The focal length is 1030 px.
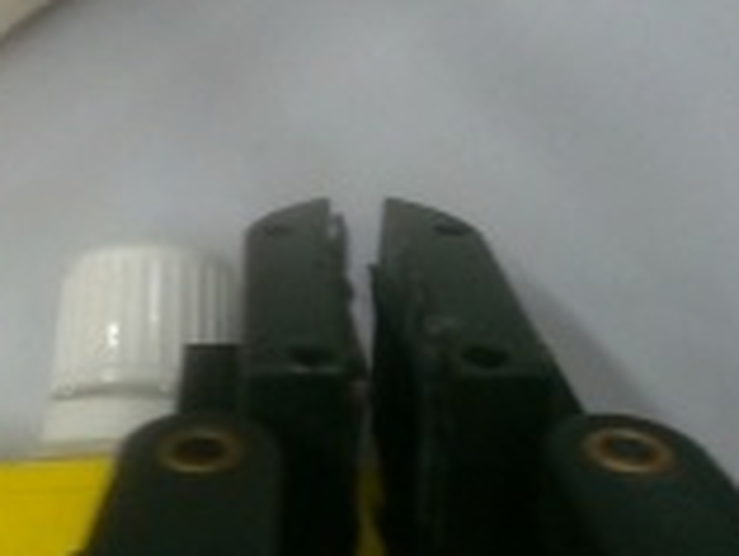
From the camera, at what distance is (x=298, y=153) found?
128 mm

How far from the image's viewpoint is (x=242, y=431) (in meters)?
0.071

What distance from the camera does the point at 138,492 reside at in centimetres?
6.4

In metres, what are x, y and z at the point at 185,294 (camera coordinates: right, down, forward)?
(-0.019, 0.002, 0.106)

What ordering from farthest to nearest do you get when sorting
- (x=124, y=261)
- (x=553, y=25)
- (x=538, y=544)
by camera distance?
(x=553, y=25) → (x=124, y=261) → (x=538, y=544)

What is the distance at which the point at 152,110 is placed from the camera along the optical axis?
5.13 inches

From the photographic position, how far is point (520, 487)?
0.074 m

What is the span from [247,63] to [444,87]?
2.6 cm

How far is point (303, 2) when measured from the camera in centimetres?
13.6

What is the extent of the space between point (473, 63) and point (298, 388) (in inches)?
2.80

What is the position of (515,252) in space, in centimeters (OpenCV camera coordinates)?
(1.7, -0.3, 12.3)

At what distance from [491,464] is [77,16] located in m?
0.091

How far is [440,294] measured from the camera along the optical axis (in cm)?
8.1

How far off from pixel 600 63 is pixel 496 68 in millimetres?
13

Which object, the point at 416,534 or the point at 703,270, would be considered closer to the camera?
the point at 416,534

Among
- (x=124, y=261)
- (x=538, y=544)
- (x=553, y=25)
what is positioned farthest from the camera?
(x=553, y=25)

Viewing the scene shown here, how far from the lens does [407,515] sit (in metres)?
0.077

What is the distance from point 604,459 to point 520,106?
7.0cm

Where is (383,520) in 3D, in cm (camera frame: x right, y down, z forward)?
(0.1, 1.9, 8.2)

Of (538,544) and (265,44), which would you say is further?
(265,44)

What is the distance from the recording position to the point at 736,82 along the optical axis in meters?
0.131

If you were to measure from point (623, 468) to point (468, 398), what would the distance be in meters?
0.011

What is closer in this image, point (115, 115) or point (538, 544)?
point (538, 544)
